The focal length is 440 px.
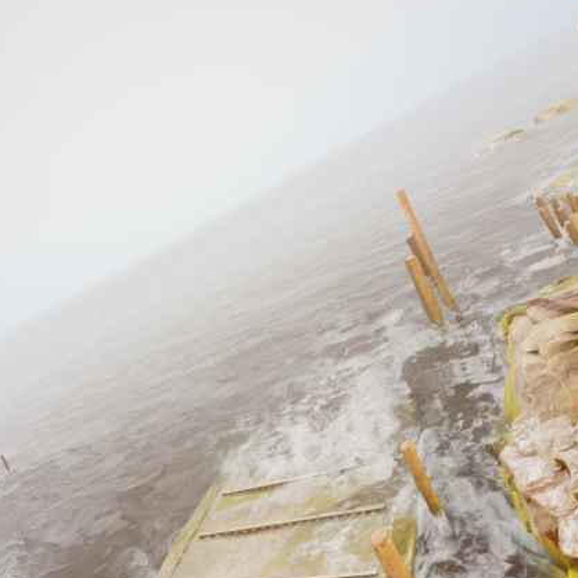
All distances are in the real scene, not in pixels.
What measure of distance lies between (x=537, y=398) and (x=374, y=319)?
45.5 feet

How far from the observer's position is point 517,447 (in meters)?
8.97

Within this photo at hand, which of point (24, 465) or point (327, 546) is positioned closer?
point (327, 546)

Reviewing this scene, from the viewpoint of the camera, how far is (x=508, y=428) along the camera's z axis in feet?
37.2

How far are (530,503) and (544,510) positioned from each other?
31cm

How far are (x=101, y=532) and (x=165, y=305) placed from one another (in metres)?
51.7

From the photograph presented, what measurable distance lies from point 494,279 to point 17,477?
30825mm

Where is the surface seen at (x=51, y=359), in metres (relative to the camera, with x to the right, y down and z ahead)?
(-42.31, 12.39, 77.44)

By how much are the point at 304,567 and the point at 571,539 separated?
220 inches

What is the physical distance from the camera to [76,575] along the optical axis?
1571 cm

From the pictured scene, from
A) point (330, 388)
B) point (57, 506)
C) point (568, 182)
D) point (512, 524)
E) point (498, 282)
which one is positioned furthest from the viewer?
point (568, 182)

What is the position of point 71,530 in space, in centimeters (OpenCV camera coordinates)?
(-929, 1015, 1912)

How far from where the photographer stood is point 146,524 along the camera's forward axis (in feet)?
55.0

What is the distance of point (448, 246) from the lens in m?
28.1

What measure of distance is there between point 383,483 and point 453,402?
167 inches

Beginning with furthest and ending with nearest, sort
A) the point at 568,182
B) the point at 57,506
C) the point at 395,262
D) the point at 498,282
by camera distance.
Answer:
the point at 395,262, the point at 568,182, the point at 57,506, the point at 498,282

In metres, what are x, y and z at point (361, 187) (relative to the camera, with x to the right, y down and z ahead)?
(12.71, -18.40, 79.47)

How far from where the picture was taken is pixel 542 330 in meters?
11.9

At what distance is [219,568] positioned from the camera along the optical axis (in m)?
11.6

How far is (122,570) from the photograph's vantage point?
1506cm

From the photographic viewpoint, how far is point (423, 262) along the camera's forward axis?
72.5 feet

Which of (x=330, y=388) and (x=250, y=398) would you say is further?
(x=250, y=398)

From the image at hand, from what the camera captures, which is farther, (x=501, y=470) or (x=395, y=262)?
(x=395, y=262)
